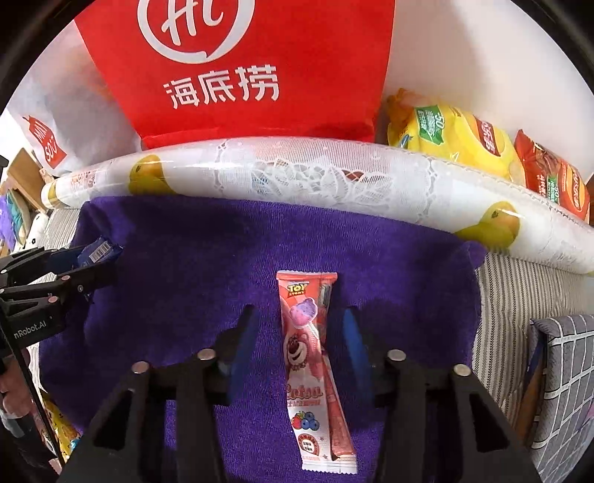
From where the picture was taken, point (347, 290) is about 5.5 inches away.
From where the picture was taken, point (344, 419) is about 3.2 inches away.
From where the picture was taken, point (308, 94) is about 4.6 inches away.
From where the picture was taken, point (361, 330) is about 3.6 inches away.
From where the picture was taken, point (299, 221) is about 5.4 inches away.
